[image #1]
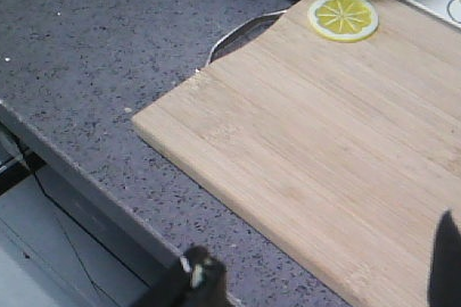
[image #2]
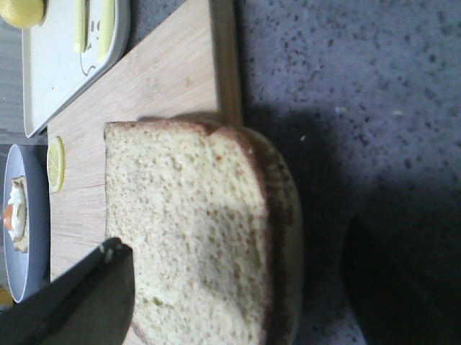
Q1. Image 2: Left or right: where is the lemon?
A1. Left.

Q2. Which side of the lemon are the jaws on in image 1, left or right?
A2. Left.

